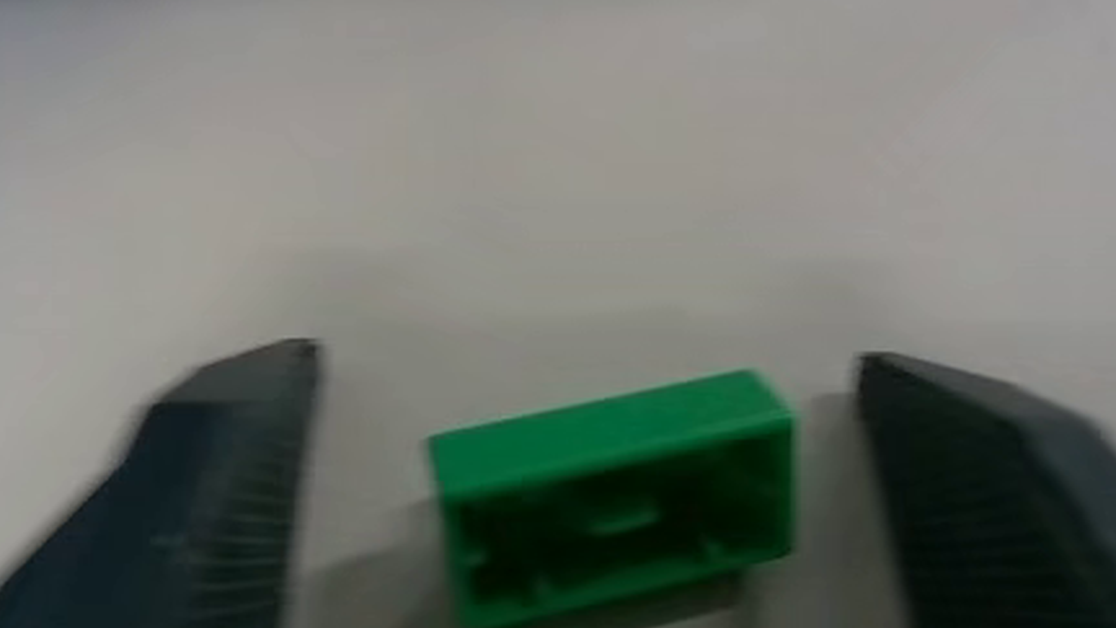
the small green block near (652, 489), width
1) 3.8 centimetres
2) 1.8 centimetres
2
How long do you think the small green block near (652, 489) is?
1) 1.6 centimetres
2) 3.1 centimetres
2
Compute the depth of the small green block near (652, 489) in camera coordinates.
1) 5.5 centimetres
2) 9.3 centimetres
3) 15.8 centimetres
2
